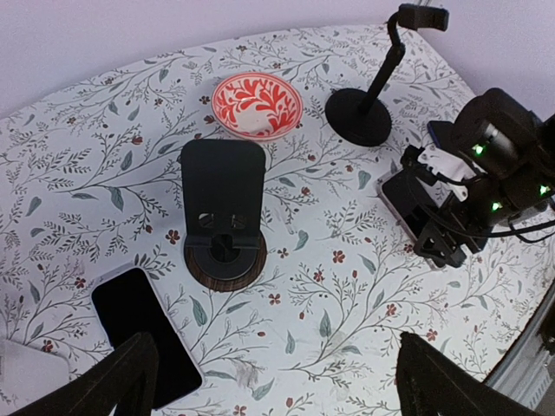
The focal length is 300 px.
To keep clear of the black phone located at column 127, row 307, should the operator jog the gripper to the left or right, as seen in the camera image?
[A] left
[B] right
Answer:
[B] right
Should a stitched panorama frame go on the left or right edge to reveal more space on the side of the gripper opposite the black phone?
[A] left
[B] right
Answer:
[B] right
